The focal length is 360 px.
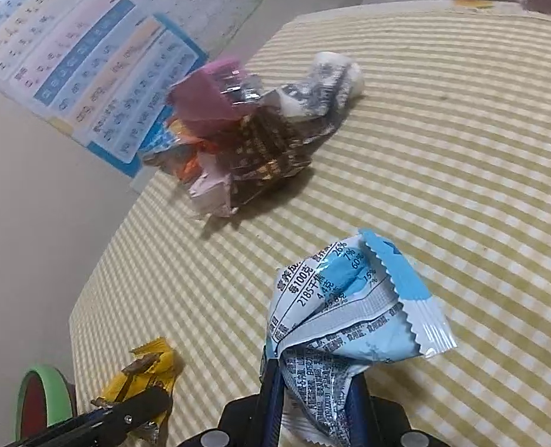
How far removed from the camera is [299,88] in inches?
9.85

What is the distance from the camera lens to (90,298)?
40.5 cm

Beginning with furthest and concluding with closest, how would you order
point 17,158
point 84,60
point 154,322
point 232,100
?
point 84,60 → point 17,158 → point 154,322 → point 232,100

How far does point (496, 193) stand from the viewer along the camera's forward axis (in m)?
0.148

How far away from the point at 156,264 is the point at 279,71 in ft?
0.770

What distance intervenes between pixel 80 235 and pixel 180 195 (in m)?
0.377

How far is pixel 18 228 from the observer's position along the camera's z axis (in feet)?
1.738

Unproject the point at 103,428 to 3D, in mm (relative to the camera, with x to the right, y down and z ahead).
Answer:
(-92, 99, 148)

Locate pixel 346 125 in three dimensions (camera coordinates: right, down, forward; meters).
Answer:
(0.048, -0.071, 0.246)

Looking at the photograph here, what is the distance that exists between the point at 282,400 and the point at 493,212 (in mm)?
124

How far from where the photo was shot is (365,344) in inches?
3.70

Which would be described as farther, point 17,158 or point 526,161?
point 17,158

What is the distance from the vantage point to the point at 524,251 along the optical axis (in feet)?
0.412

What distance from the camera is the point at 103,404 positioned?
0.189 m

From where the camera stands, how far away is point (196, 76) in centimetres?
19.8

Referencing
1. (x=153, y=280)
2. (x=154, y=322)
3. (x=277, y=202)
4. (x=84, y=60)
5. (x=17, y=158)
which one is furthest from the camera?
(x=84, y=60)

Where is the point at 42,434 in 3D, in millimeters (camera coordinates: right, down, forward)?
(-163, 131, 174)

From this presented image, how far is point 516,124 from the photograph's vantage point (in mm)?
158

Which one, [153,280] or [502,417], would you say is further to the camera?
[153,280]

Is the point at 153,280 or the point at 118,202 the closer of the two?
the point at 153,280

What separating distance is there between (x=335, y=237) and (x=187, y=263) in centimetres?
13.8

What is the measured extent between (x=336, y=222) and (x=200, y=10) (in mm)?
893

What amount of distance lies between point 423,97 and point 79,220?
24.60 inches
